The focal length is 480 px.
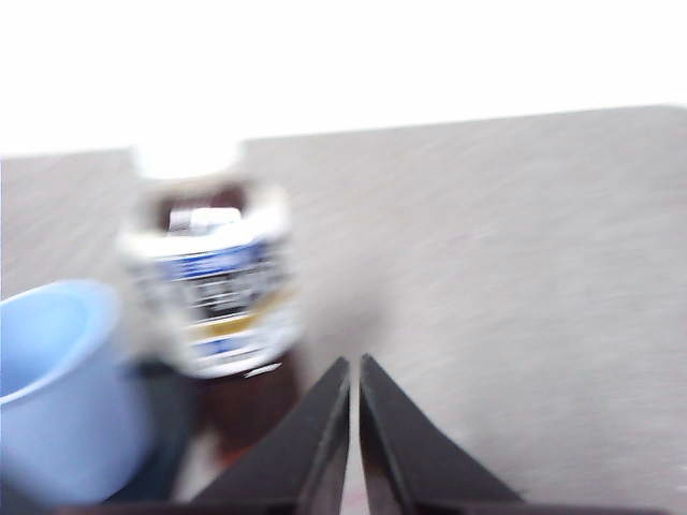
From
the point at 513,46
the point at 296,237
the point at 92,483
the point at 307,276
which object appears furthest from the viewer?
the point at 513,46

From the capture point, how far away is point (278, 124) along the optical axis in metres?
0.69

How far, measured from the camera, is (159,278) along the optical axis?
0.649 feet

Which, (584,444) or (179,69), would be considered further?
(179,69)

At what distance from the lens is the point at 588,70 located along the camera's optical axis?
64.5cm

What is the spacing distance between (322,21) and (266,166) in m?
0.19

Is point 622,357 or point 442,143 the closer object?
point 622,357

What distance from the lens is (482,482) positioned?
7.0cm

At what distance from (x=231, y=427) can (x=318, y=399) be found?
0.18 m

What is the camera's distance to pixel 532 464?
28.6cm

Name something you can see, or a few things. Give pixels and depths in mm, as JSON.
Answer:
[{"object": "blue cup", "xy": [59, 376], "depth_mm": 223}]

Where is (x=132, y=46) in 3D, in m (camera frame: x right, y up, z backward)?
(-0.280, 0.267, -0.620)

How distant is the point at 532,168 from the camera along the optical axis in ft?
1.88

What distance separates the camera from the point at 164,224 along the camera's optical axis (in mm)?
191

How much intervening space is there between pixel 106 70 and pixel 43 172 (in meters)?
0.16

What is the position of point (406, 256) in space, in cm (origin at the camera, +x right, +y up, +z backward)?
(5.1, -0.1, -45.4)

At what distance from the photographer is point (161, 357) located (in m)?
0.37

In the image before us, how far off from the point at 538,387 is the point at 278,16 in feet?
1.70
